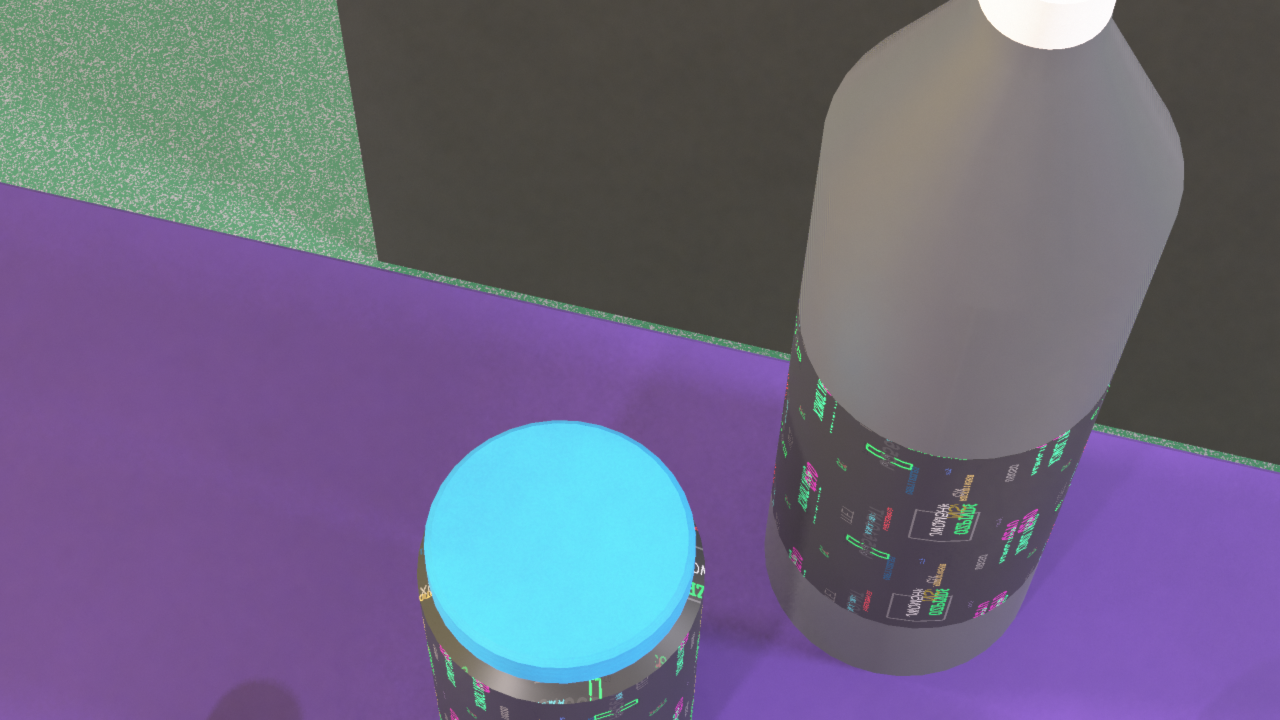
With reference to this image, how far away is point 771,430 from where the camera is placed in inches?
31.12

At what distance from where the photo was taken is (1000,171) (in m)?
0.526

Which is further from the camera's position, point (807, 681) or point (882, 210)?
point (807, 681)

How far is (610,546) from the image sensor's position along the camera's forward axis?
0.623 meters

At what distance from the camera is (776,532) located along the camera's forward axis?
73.2cm

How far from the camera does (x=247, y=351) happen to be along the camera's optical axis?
0.803 m

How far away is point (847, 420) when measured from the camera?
62.2 centimetres

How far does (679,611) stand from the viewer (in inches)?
24.58

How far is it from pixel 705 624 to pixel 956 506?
0.468 ft

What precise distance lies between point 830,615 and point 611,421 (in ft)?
0.366

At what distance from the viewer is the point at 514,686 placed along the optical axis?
0.622 metres

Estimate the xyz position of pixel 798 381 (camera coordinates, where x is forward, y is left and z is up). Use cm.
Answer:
(64.7, -4.4, -0.6)

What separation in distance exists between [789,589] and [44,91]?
1009mm

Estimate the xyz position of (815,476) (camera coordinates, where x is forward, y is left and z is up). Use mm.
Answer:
(665, -50, -33)

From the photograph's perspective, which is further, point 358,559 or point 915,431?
point 358,559

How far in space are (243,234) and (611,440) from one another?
0.952 meters

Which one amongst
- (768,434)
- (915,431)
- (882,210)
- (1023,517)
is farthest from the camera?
(768,434)

